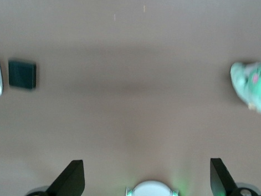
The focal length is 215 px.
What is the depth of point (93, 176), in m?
0.740
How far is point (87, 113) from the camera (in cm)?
66.5
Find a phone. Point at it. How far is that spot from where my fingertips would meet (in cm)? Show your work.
Where the fingertips would meet: at (147, 162), depth ≈ 16.4 cm
Phone: at (22, 74), depth ≈ 61.6 cm
Ahead = object depth − fingertip depth = 61.6 − 16.4 = 45.2 cm
Right of the fingertips ≈ -39.0 cm
Down from the fingertips ≈ -8.9 cm
Distance = √(ahead² + right² + down²) = √(45.2² + (-39.0)² + (-8.9)²) = 60.4 cm
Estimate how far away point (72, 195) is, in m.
0.130
